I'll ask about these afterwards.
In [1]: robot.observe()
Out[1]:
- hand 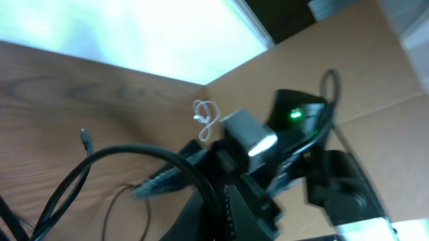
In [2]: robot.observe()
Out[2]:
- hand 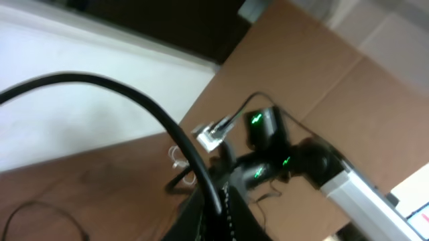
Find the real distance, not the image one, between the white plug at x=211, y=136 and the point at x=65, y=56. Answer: 12.5 inches.
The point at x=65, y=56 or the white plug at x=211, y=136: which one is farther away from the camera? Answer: The point at x=65, y=56.
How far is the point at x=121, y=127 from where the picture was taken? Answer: 28.5 inches.
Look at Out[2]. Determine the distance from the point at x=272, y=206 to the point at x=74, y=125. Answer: 32.6 inches.
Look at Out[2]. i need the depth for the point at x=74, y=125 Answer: 21.5 inches.
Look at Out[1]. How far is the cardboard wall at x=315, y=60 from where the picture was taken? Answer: 34.3 inches.
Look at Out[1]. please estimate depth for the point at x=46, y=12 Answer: 15.4 inches.
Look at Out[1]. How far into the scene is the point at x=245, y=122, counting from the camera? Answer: 7.3 inches.
